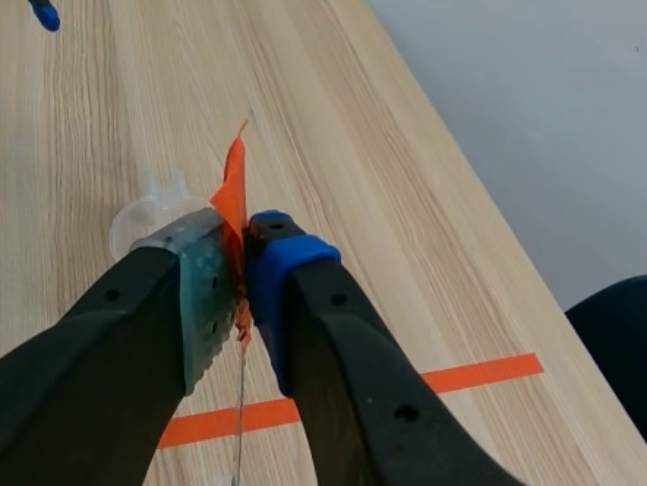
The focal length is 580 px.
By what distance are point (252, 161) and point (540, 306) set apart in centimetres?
33.2

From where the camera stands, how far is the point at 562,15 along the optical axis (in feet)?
2.753

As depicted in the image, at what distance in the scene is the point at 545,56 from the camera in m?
0.889

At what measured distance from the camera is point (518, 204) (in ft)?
3.607

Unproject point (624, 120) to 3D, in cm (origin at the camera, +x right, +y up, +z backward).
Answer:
(47.8, 19.5, -91.9)

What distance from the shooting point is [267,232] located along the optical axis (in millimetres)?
116

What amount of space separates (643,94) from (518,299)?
500 millimetres

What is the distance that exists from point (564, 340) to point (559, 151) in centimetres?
52.0

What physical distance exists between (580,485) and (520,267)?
0.221m

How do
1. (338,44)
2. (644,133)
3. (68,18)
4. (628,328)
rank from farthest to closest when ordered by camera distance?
(644,133)
(338,44)
(68,18)
(628,328)

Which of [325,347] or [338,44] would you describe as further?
[338,44]

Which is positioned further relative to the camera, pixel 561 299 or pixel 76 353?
pixel 561 299

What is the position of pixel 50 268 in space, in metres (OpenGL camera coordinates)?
(-0.225, -0.021, -0.462)

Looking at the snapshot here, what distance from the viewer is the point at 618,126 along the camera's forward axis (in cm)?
93.0

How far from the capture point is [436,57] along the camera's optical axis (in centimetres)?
94.4

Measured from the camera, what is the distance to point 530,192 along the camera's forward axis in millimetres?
1072

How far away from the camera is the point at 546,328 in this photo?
57.6 cm

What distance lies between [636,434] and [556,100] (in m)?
0.578

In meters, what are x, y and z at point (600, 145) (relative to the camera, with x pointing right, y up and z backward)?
(0.461, 0.162, -0.963)

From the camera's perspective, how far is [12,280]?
0.446 m

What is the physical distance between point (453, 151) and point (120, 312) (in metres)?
0.671

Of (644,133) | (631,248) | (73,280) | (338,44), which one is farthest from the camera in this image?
(631,248)
